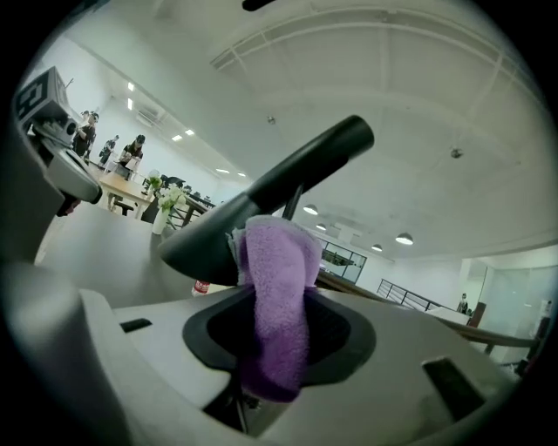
Tell me the distance from the camera to the point at (269, 118). 201 centimeters
What is the depth value of the point at (236, 164)? 327 centimeters
At what distance from the camera does the point at (345, 209) appear? 470 centimeters
What's the camera's distance to the point at (217, 230)? 12 centimeters
Measure how far the point at (343, 179) and the point at (217, 230) are from each other. 398 centimeters
Given 700 centimeters, is the point at (249, 170) nearer the camera than that? Reply YES or NO. YES
Please determine how far apart the point at (345, 209) and the point at (249, 170) are. 371 centimeters
In the actual world, the point at (269, 118) is how far from the point at (328, 183)? 259 centimeters
